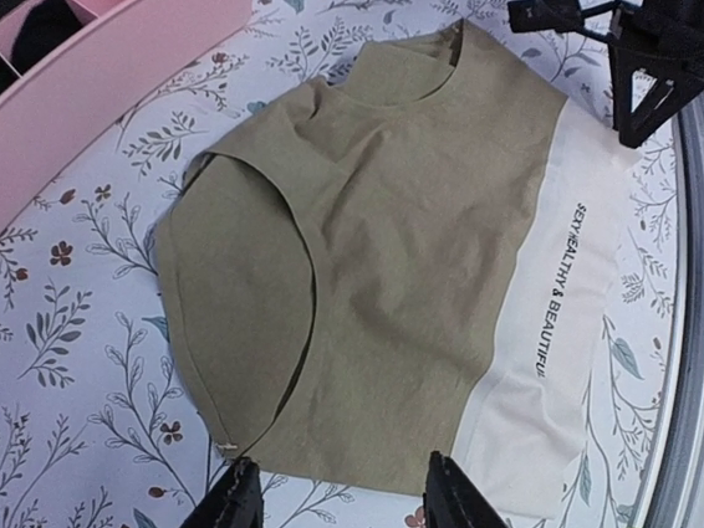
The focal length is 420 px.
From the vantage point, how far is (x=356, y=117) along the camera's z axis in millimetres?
242

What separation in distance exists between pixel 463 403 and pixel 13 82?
0.320 metres

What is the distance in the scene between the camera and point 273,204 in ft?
0.751

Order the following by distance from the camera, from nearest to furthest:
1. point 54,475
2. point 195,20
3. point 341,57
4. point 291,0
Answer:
point 54,475, point 195,20, point 341,57, point 291,0

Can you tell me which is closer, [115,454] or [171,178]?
[115,454]

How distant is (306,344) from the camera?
0.686 ft

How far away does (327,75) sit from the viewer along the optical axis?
0.274 m

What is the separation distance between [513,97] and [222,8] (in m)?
0.213

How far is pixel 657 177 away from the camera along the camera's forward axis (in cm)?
28.1

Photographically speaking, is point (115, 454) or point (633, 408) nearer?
point (115, 454)

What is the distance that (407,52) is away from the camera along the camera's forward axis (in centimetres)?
26.3

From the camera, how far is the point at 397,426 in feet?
0.654

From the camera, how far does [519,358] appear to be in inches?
8.56

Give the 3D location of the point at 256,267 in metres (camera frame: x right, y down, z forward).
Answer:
(-0.050, 0.002, 0.221)

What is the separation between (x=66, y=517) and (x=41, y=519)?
0.018 meters

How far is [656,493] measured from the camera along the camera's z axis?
21.0 cm

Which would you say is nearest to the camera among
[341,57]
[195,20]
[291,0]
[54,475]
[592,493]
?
[54,475]

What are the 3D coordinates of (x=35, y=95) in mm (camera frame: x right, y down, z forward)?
(-168, -90, 169)

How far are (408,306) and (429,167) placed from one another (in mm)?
93

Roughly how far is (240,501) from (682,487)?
0.292 meters

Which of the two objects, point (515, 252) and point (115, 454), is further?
point (515, 252)

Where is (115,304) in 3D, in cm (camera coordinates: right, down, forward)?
(-12.9, 2.2, 20.5)

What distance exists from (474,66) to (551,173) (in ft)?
0.313
